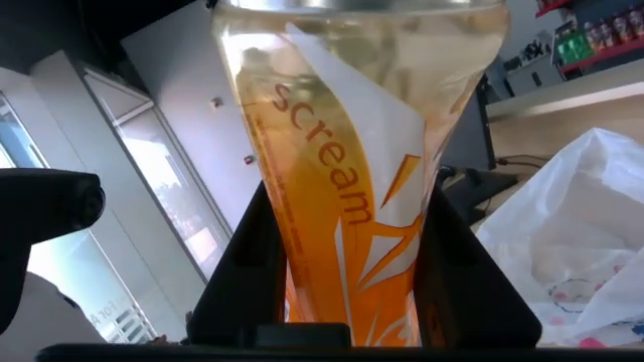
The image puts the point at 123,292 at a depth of 254 centimetres.
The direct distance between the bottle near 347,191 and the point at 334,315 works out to 4 centimetres.
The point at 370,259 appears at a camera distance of 8 centimetres.
